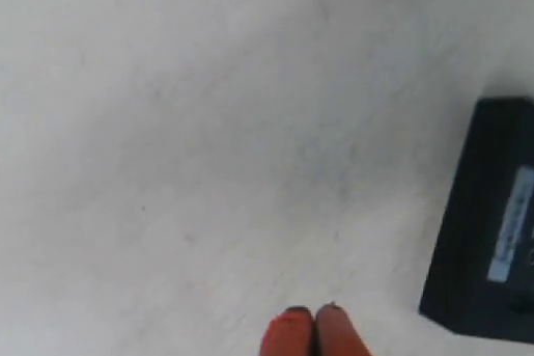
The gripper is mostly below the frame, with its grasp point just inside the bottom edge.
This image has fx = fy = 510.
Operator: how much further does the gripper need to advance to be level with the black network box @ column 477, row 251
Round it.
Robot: 6 centimeters
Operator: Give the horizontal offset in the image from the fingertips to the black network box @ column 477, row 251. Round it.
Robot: right: 6 centimeters
